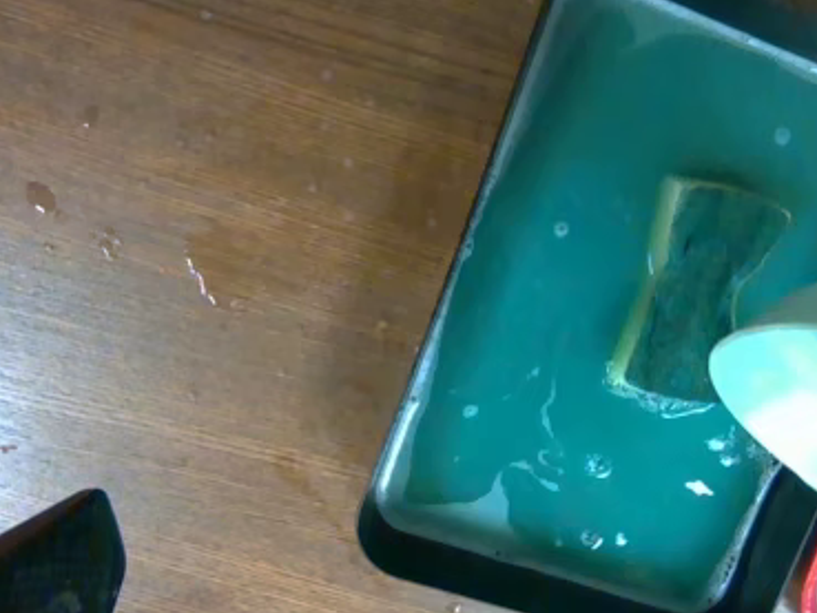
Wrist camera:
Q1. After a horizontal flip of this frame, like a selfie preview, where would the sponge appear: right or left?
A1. left

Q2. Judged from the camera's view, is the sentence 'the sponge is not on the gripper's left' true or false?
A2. true

